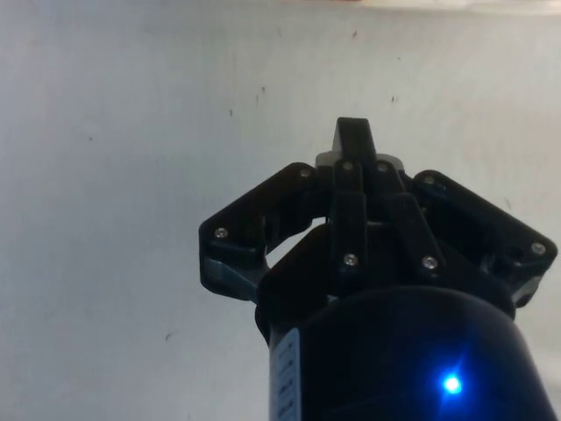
Answer this for the image: the spot at pixel (90, 304) closer to the camera than the spot at pixel (355, 97)? Return JSON.
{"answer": false}

Depth of the spot at pixel (17, 390) from the viewer? [centimetres] Return JSON.
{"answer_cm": 58.5}

The spot at pixel (17, 345) or the spot at pixel (258, 167): which one is farther away from the camera? Return JSON.
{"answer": "spot at pixel (17, 345)"}

How far off is the spot at pixel (316, 101) from whoever took this picture? [centimetres] Return JSON.
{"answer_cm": 42.0}

Tell me the distance between the camera and the spot at pixel (435, 28). [centimetres] Return JSON.
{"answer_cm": 39.3}

Give me the direct distance from the spot at pixel (17, 390) to the spot at pixel (17, 345). [centimetres] Return JSON.
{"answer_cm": 7.0}

